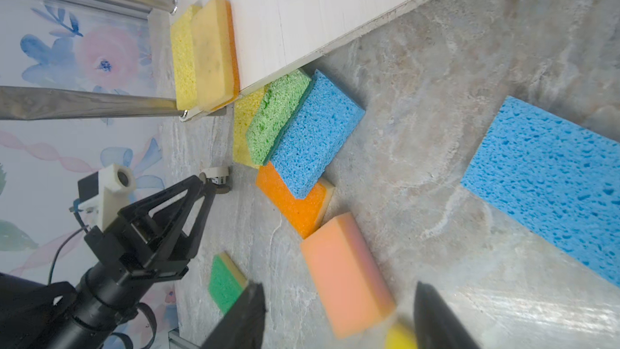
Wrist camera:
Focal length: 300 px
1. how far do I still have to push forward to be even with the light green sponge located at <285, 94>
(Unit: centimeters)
Around 26.1 cm
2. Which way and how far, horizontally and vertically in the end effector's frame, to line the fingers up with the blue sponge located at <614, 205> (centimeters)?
Right 17.3 cm; down 3.4 cm
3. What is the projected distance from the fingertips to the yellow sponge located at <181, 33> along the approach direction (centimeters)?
Around 37.8 cm
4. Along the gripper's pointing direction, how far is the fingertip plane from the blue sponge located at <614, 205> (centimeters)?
Around 8.2 cm
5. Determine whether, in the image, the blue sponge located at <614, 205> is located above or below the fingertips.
Above
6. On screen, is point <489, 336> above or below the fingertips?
Below
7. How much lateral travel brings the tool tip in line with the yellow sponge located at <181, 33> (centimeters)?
Left 21.6 cm
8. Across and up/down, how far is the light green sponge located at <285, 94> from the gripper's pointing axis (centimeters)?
Left 5.6 cm; down 3.1 cm
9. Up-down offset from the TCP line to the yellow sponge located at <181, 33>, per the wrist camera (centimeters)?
Up 1.2 cm
